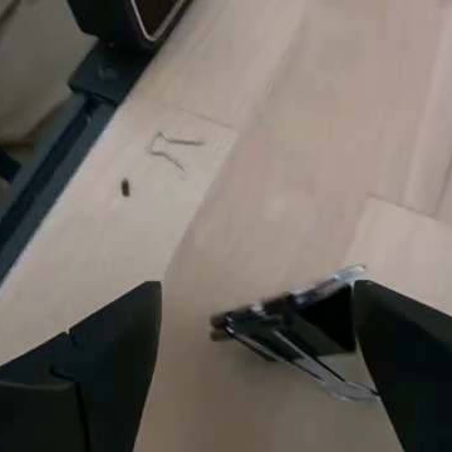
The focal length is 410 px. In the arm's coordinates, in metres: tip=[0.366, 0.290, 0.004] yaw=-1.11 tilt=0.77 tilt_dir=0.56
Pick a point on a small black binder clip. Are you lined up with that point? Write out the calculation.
Small black binder clip: pixel (296, 329)
Spot straight below the gripper: (256, 298)
Gap right in the image ≈ 0.009 m
Gap up in the image ≈ -0.009 m
Image right, in the arm's axes = (cos(yaw), sin(yaw)) = (cos(-1.11), sin(-1.11)) = (0.445, -0.896)
Image up, in the arm's axes = (-sin(yaw), cos(yaw)) = (0.896, 0.445)
Move = gap right × image right + gap up × image up = 0.009 × (0.445, -0.896) + (-0.009) × (0.896, 0.445) = (-0.004, -0.012) m
Goal = tip + move = (0.366, 0.290) + (-0.004, -0.012) = (0.362, 0.278) m
Length of the move = √((-0.004)² + (-0.012)²) = 0.013 m
Lined up (within 0.02 m)? 0.013 < 0.02, so yes
